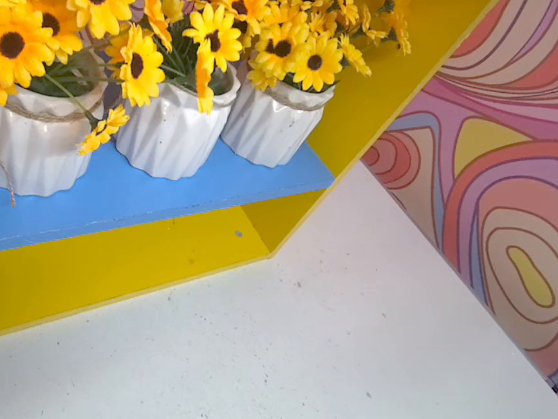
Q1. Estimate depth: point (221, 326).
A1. 472 millimeters

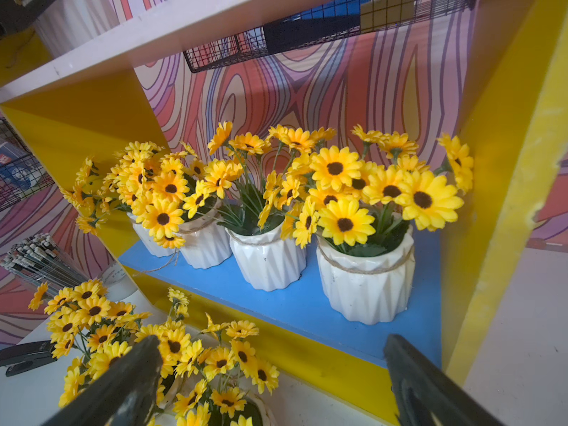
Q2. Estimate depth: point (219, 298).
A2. 311 millimeters

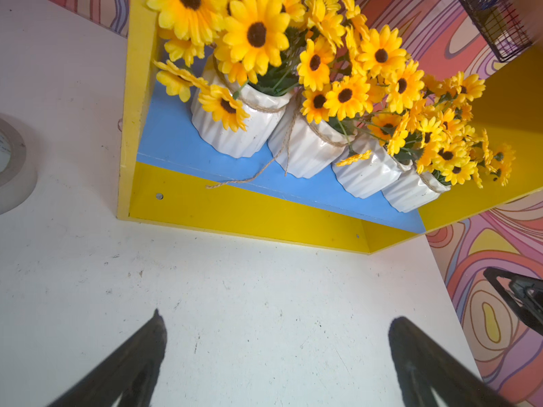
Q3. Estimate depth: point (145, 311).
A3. 274 millimeters

